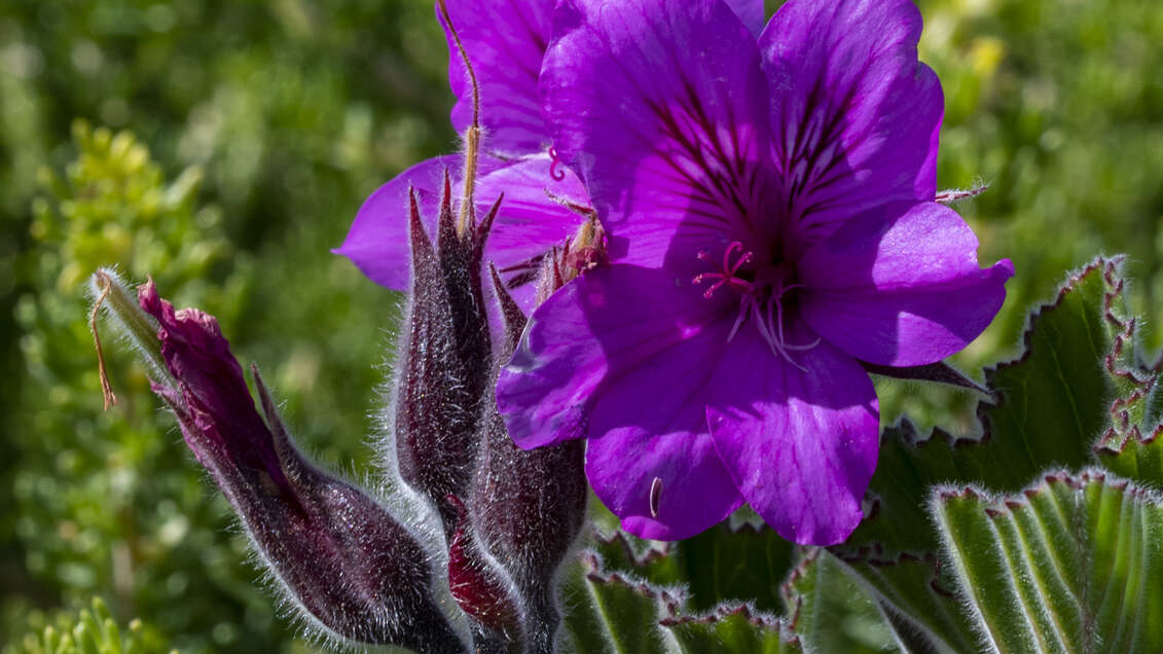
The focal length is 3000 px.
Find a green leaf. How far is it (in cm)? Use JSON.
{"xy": [1001, 450], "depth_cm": 24.3}
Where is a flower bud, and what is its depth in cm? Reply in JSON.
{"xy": [305, 510], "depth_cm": 21.8}
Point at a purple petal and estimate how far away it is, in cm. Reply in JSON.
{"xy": [661, 116], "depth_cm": 22.1}
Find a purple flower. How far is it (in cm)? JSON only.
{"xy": [741, 249], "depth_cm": 23.1}
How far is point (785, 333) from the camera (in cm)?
22.9
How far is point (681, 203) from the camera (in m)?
0.23
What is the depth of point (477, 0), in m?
0.24
